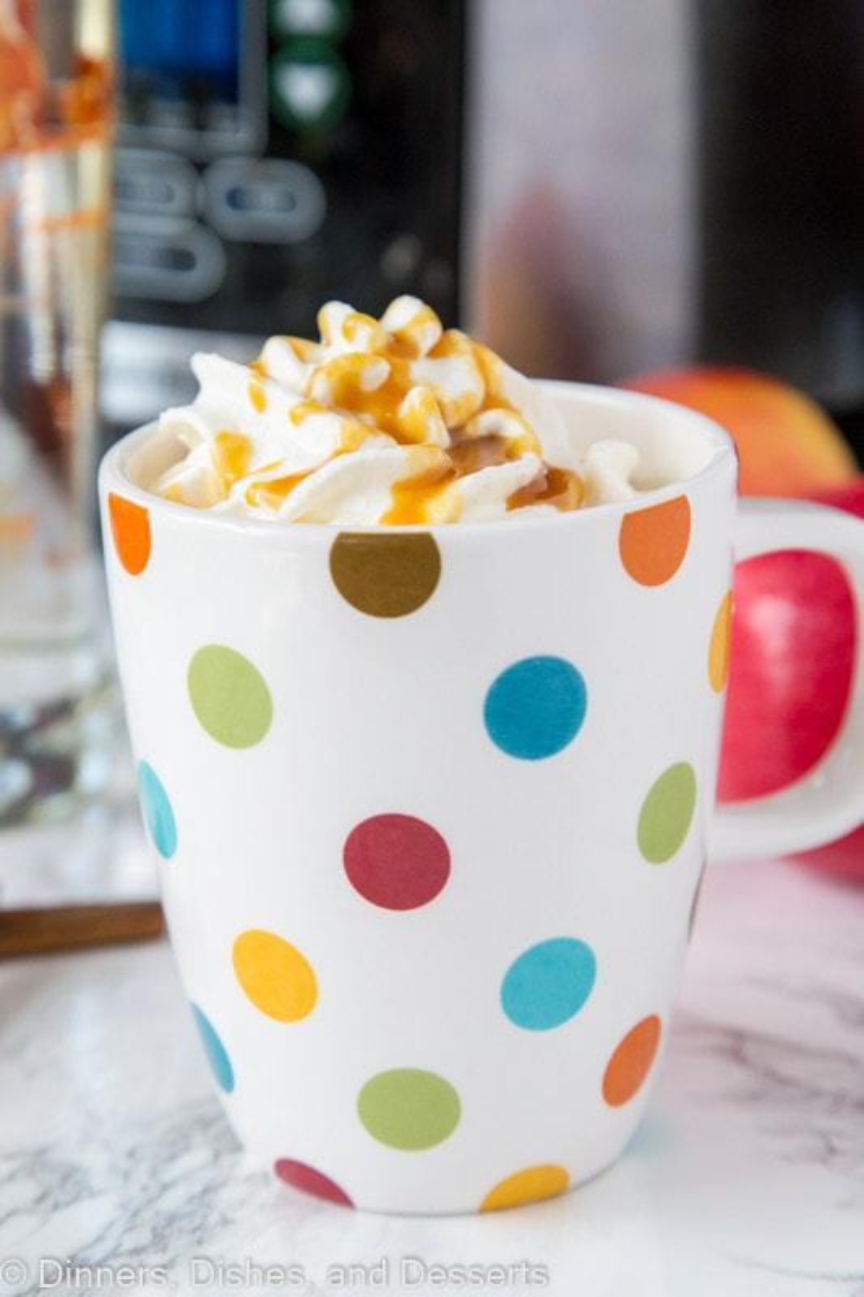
**Question:** Looking at this photo, what's the depth of the whipped cream swirl? Tell me briefly.
**Answer:** I'd estimate 35.9 cm.

**Question:** Looking at this photo, what's the depth of point (547,830)? Tell me briefly.
**Answer:** I'd estimate 34.2 cm.

**Question:** Looking at this photo, what's the depth of point (861,944)? Tell me briefly.
**Answer:** I'd estimate 43.8 cm.

**Question:** Looking at this photo, what's the depth of point (329,1030)? Tell me briefly.
**Answer:** I'd estimate 35.4 cm.

